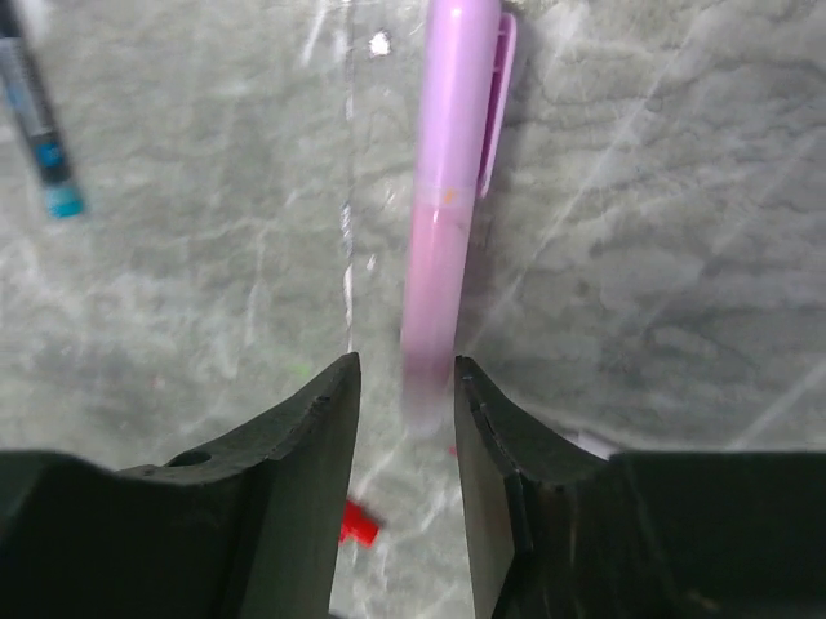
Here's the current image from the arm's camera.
Relative to the gripper, how far over to the left or right is the highlighter pen at (471, 38)? I need it in inches. Answer: right by 0.6 inches
Find the distance between the highlighter pen at (471, 38) and the camera. I need it in inches. Answer: 4.1 inches
